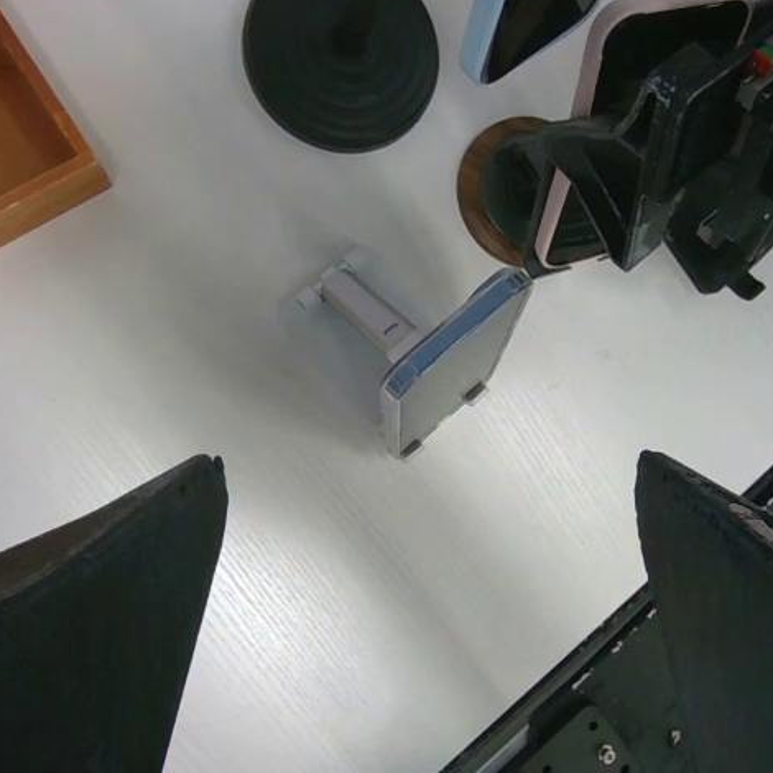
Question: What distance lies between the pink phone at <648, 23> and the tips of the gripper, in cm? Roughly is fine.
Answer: Distance from the claw tips to the pink phone at <648, 23> is estimated at 22 cm.

